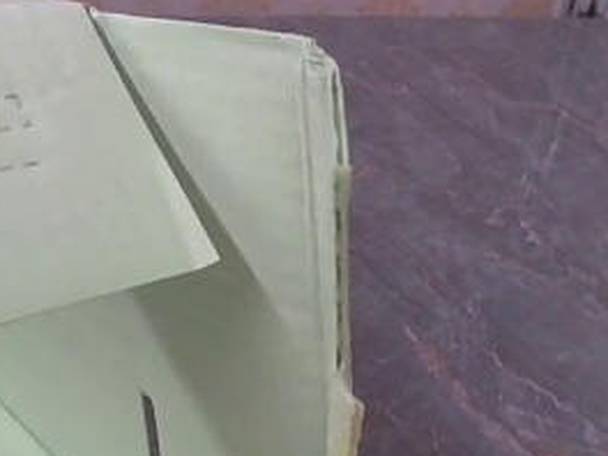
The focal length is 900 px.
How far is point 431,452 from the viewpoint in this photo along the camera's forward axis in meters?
0.384

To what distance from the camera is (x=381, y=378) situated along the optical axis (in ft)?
1.366

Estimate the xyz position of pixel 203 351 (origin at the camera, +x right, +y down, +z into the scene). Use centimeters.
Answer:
(-1.3, 1.6, 12.1)

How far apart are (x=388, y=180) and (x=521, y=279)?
108 mm

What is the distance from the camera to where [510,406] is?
0.408 metres

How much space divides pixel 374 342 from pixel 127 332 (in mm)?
306

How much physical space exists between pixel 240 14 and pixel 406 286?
15.94 inches

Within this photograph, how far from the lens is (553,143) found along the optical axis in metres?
0.603

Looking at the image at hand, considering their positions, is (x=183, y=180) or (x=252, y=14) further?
(x=252, y=14)

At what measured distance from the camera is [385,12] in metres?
0.823

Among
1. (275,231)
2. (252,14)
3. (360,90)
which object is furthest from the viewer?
(252,14)

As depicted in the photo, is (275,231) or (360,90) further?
(360,90)

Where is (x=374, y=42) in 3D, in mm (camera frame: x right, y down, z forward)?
(55, -144, 696)

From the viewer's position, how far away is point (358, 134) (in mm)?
585

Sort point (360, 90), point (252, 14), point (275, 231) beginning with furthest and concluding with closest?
point (252, 14) > point (360, 90) > point (275, 231)

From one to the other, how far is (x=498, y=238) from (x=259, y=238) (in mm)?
423

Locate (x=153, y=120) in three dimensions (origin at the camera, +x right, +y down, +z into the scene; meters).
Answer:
(-0.019, -0.013, 0.113)

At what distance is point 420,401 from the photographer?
0.406m

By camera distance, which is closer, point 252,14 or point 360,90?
point 360,90

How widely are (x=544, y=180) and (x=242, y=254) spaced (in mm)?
485

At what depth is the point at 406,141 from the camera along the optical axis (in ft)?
1.922

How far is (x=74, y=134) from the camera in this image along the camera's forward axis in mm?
103

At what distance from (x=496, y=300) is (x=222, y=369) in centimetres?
36.7
